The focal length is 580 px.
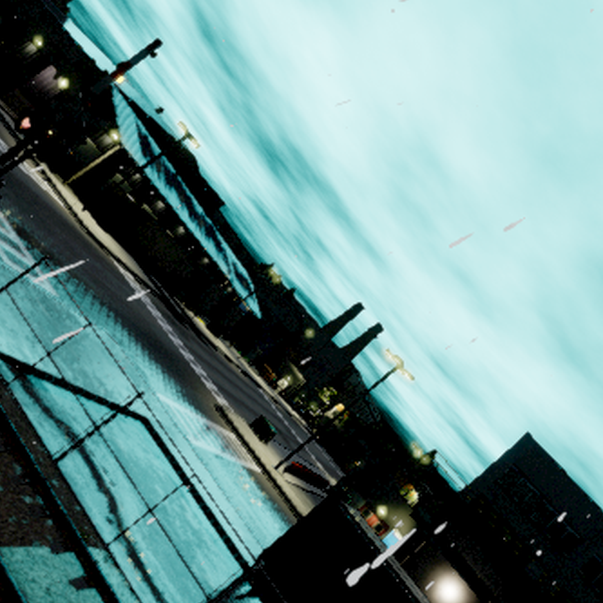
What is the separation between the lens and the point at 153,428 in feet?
64.0

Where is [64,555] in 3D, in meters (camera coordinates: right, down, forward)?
(-3.72, 4.11, 9.60)

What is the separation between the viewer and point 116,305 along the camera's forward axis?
105 ft

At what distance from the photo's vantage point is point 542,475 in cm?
3880

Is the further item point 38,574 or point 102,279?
point 102,279

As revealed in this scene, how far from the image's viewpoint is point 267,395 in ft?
252

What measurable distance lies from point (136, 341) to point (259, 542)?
13041 mm

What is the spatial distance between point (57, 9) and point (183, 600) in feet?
214

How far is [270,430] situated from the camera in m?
38.2

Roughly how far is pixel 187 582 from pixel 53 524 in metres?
5.07

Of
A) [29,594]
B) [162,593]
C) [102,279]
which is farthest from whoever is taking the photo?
[102,279]

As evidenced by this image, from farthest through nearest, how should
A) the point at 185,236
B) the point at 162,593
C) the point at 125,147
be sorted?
the point at 185,236 > the point at 125,147 > the point at 162,593

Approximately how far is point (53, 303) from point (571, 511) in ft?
115

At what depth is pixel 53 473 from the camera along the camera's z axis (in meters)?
11.6

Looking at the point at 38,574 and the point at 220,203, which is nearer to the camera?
the point at 38,574

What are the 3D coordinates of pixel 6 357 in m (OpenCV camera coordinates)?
(-6.47, 1.36, 14.03)

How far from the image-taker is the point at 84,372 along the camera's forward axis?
17.7 meters

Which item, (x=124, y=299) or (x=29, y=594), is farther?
(x=124, y=299)

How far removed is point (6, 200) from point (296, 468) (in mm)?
22318

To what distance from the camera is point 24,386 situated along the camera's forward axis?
13.9 meters

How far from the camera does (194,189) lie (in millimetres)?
64962

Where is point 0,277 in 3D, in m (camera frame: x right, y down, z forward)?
(-8.24, -0.52, 17.81)

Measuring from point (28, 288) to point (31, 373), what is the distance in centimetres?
518
